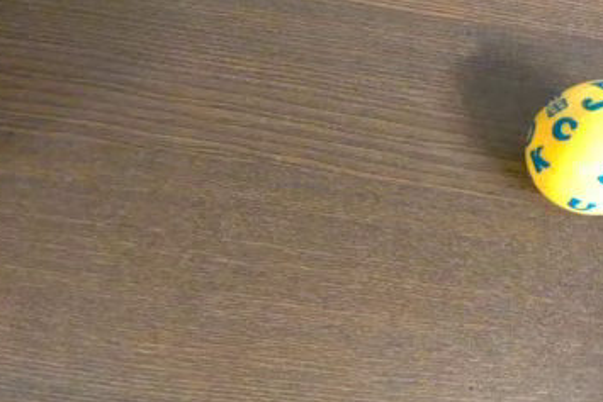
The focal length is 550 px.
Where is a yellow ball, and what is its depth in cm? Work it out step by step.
Location: (600, 151)
Endpoints: (601, 80), (601, 214)
Apparent size = 214 − 80 = 134 px
Actual size ≈ 6.2 cm
Distance from the camera = focal length × actual size ÷ apparent size = 550 × 6.2 ÷ 134 = 25.4 cm
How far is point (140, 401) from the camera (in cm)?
27.8
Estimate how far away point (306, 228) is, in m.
0.29
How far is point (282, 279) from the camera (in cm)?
29.1
